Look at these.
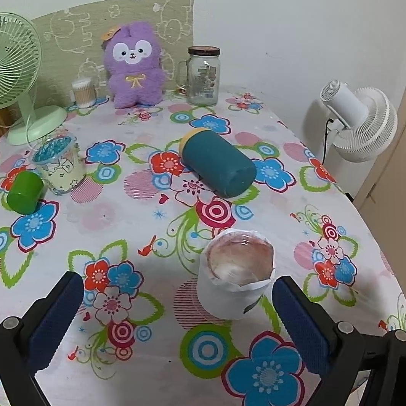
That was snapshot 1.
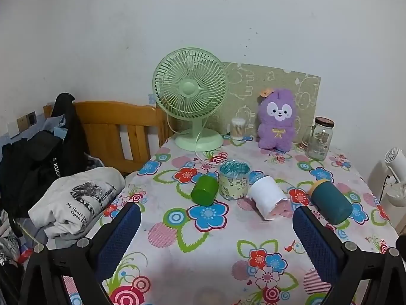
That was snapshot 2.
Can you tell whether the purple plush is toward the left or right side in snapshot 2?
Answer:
Right
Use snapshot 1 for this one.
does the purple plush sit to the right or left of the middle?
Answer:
Left
